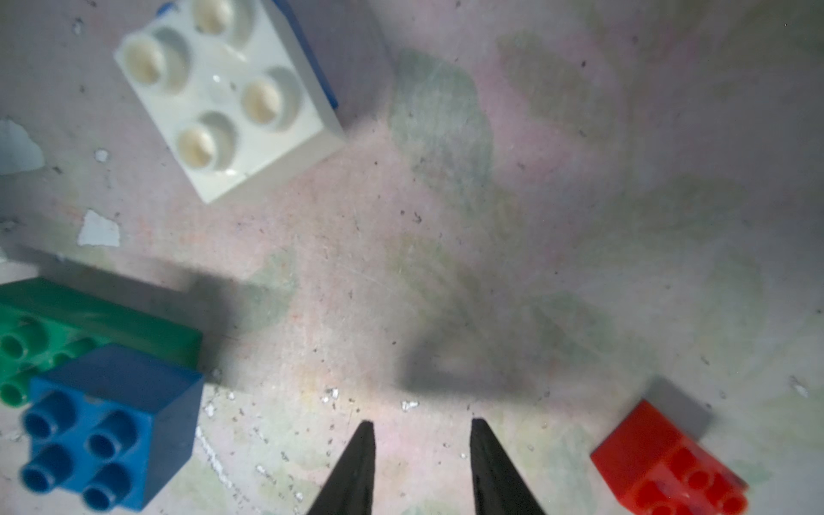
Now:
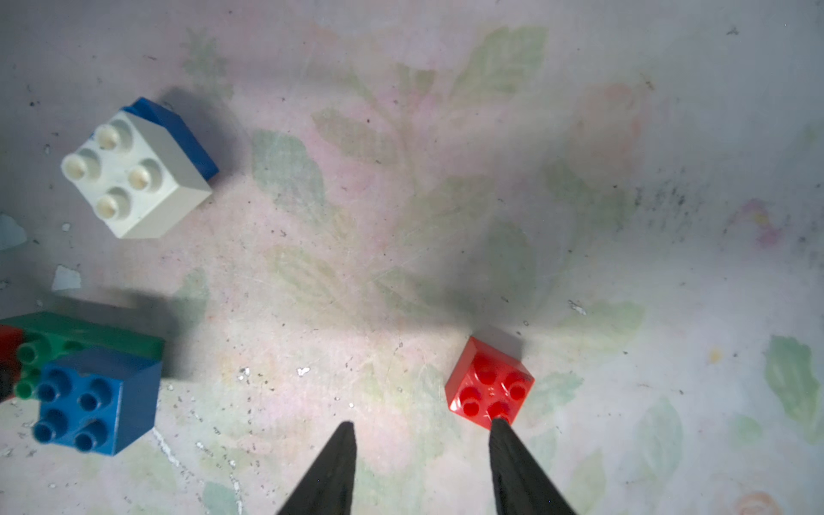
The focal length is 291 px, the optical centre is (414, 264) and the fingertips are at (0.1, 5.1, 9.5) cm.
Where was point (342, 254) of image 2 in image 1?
[496, 262]
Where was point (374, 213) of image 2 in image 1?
[556, 210]
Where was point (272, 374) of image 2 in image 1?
[367, 402]
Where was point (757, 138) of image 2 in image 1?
out of view
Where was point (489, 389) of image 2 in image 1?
[689, 491]
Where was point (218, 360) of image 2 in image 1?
[298, 373]
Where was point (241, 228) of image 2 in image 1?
[358, 200]
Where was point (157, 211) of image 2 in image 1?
[276, 166]
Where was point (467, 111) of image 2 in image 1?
[741, 75]
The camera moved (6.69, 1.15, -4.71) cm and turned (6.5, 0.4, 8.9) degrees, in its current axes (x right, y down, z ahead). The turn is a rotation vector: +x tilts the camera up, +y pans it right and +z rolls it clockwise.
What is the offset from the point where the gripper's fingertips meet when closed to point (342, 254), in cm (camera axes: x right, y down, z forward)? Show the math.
Match in image 1: (496, 262)
Lens distortion: small
With the camera's turn undone = (496, 262) rotated by (-6.5, -0.4, -8.9) degrees = (495, 282)
Shift in x = 495 - 342 = 153 px
Pixels from centre = 495 - 414 = 81 px
Depth = (focal length * move right - pixels from centre * move ahead) / shift = (291 * 6.69 - 81 * (-4.71)) / 153 = (1946.79 - (-381.51)) / 153 = 2328.3 / 153 = 15.2 cm
Right of the camera = (x - centre x) * depth / focal length = (342 - 414) * 15.2 / 291 = -3.8 cm
Down from the camera = (y - centre y) * depth / focal length = (254 - 264) * 15.2 / 291 = -0.5 cm
From the fingertips = (right, down, depth) - fingertips = (-3.8, -0.5, 15.2) - (0.1, 5.1, 9.5) = (-3.9, -5.6, 5.7) cm
Between the fingers? no
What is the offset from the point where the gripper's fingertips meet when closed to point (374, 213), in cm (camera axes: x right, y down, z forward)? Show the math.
Match in image 1: (556, 210)
Lens distortion: small
With the camera's turn undone = (556, 210) rotated by (-6.5, -0.4, -8.9) degrees = (544, 223)
Shift in x = 544 - 374 = 170 px
Pixels from centre = 544 - 414 = 130 px
Depth = (focal length * move right - pixels from centre * move ahead) / shift = (291 * 6.69 - 130 * (-4.71)) / 170 = (1946.79 - (-612.3)) / 170 = 2559.09 / 170 = 15.1 cm
Right of the camera = (x - centre x) * depth / focal length = (374 - 414) * 15.1 / 291 = -2.1 cm
Down from the camera = (y - centre y) * depth / focal length = (213 - 264) * 15.1 / 291 = -2.6 cm
From the fingertips = (right, down, depth) - fingertips = (-2.1, -2.6, 15.1) - (0.1, 5.1, 9.5) = (-2.2, -7.7, 5.6) cm
Between the fingers? no
